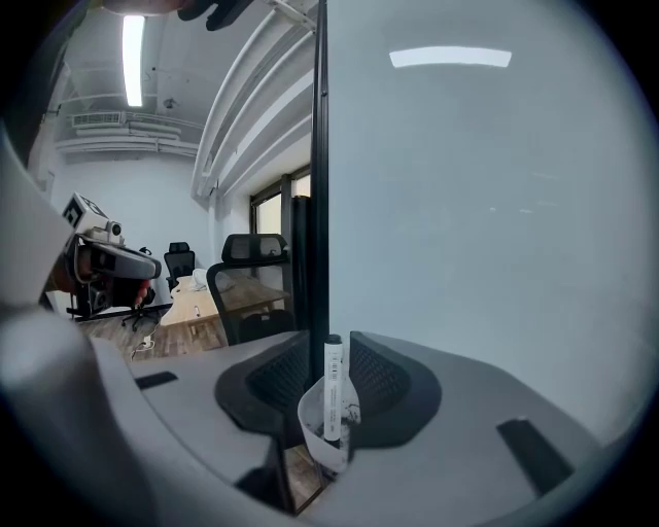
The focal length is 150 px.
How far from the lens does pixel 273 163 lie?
1194 millimetres

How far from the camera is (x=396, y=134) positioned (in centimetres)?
9.1

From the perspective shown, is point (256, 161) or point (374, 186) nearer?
point (374, 186)

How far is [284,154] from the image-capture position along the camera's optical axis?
1.080 m

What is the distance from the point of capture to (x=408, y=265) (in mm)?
99

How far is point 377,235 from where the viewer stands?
4.35 inches

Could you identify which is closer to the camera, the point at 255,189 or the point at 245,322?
the point at 245,322

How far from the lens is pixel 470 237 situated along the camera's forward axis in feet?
0.245

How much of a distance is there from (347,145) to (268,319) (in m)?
0.857

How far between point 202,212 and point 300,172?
6.879ft

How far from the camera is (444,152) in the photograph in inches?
2.97

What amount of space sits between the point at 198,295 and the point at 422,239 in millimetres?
1315

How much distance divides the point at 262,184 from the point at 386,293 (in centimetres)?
199.8

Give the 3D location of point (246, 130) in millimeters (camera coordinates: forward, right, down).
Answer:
(936, -653, -1024)

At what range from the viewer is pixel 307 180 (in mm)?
1374

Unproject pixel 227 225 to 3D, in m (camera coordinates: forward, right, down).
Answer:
(2.137, -1.582, -0.513)

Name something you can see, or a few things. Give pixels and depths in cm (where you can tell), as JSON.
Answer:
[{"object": "curled white holder", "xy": [320, 437]}, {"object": "white marker", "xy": [334, 381], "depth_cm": 10.4}]

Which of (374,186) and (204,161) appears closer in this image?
(374,186)
